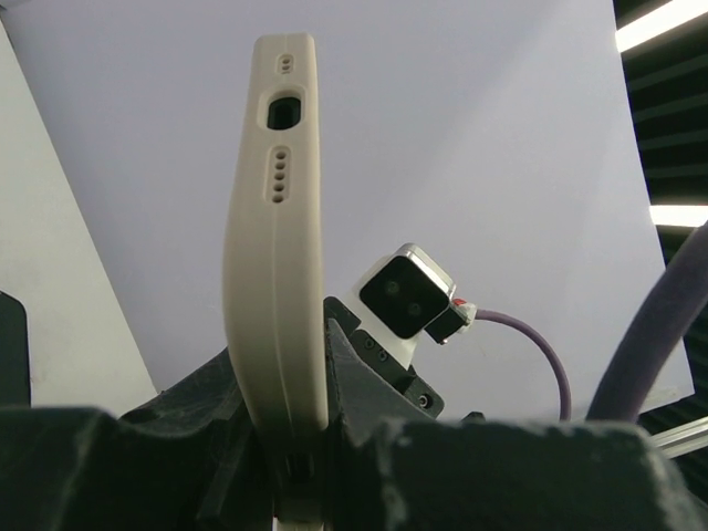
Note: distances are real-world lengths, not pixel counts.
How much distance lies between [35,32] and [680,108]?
2482 millimetres

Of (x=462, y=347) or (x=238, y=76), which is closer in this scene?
(x=238, y=76)

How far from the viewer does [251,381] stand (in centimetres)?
6.8

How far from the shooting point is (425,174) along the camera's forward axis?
2.665 feet

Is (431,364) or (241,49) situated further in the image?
(431,364)

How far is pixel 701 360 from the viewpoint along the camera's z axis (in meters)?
2.813

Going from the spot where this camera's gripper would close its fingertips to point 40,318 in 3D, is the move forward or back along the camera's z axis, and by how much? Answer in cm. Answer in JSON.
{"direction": "forward", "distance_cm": 35.1}

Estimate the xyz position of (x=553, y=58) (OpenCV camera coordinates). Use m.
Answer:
(0.333, -0.348, 0.831)

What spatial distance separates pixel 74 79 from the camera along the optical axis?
713 mm

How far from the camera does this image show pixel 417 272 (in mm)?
271

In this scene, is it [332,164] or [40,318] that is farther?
[332,164]

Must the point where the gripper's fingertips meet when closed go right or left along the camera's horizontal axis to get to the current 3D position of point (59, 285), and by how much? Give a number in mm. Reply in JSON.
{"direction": "left", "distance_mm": 345}

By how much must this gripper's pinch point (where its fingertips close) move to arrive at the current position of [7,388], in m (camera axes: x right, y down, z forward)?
(-0.293, 0.092, 0.251)

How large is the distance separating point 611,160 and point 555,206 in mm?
127

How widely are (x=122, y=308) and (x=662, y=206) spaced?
258.0 centimetres

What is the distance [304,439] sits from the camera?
0.258ft

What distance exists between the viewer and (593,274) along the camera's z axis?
88.7cm

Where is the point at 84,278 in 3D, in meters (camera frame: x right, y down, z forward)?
(-0.372, 0.017, 0.629)

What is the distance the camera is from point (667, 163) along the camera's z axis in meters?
2.395

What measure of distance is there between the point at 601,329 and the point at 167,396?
95.3cm

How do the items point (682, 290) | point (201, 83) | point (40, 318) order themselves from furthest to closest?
point (201, 83)
point (40, 318)
point (682, 290)

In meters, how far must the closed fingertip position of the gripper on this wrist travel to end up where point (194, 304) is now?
0.667

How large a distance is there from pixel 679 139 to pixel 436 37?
2.012 m

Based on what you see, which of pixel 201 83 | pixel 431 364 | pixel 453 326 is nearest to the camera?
pixel 453 326

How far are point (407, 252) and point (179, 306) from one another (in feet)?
1.931

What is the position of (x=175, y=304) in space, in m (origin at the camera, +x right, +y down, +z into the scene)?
(-0.293, 0.064, 0.763)

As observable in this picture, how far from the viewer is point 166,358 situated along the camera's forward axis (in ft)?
2.520
